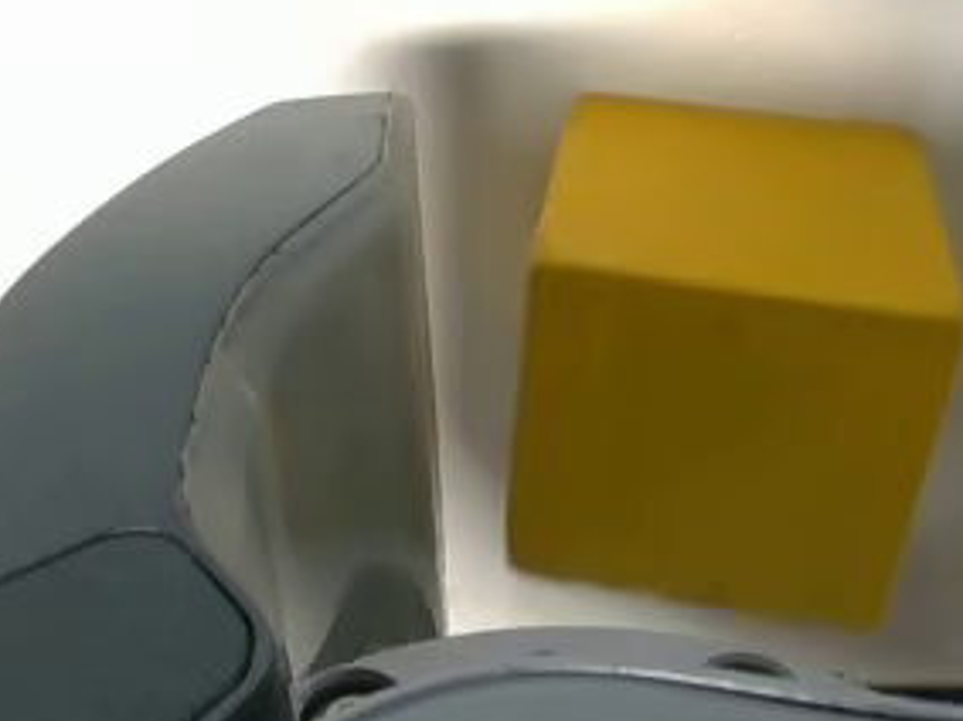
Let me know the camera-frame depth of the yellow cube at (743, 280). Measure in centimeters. 12.1 cm
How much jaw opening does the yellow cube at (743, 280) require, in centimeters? 3.8 cm
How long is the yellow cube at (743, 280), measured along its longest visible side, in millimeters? 55 mm
